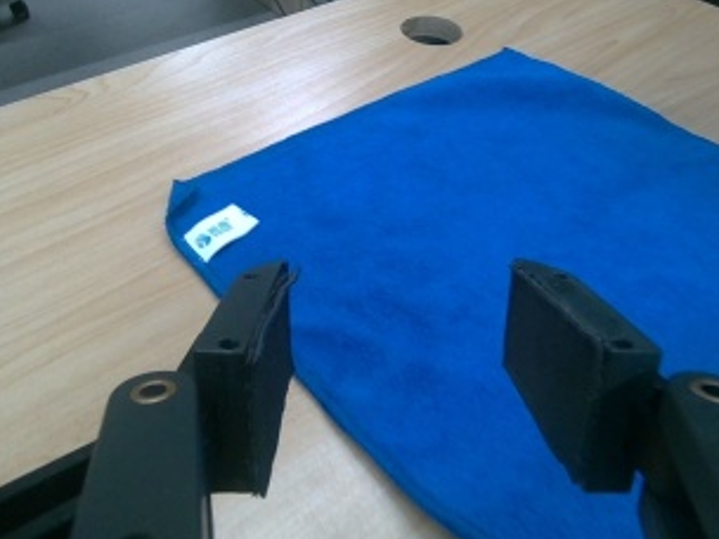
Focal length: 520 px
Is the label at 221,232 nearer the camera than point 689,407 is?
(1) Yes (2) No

2

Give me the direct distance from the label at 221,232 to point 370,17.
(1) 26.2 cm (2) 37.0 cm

1

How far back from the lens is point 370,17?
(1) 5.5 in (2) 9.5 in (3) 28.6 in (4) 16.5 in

4

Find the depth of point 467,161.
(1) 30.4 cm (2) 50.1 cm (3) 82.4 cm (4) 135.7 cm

1

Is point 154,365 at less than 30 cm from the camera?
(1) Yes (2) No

1

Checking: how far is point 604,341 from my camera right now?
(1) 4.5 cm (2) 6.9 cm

2

